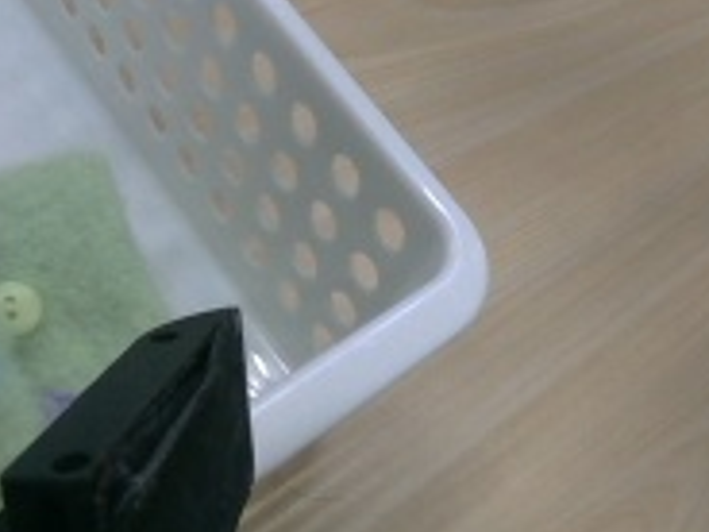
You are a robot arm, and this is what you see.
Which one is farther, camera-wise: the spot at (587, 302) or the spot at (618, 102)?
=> My answer is the spot at (618, 102).
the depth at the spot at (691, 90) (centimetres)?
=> About 34.7 cm from the camera.
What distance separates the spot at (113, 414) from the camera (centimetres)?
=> 7.1 cm, roughly.
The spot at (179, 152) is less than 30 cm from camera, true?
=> yes
